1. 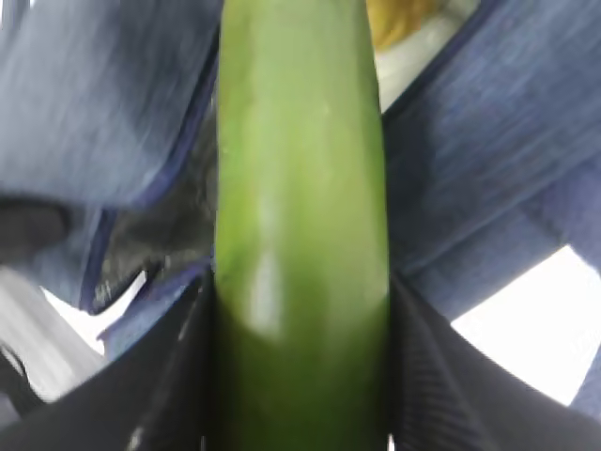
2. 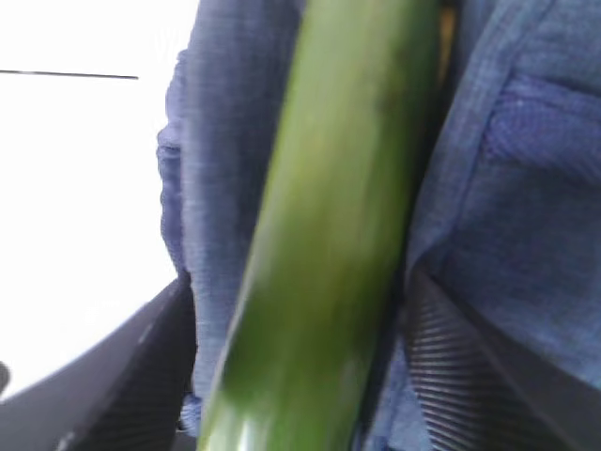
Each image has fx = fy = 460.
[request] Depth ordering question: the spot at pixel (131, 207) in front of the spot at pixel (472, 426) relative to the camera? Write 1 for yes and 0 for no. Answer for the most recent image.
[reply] 0
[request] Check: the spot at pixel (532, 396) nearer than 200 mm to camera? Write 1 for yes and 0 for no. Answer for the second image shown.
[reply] 1
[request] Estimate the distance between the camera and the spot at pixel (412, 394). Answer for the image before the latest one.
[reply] approximately 86 mm
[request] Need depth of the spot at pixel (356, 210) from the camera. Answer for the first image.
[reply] approximately 93 mm
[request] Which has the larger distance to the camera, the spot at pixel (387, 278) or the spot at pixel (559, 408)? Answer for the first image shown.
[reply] the spot at pixel (387, 278)
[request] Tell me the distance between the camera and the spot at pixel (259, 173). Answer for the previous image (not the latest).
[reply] approximately 93 mm
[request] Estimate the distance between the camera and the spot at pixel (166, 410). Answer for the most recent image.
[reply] approximately 97 mm
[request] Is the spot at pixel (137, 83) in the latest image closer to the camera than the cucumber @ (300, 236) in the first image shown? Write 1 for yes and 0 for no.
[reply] 0
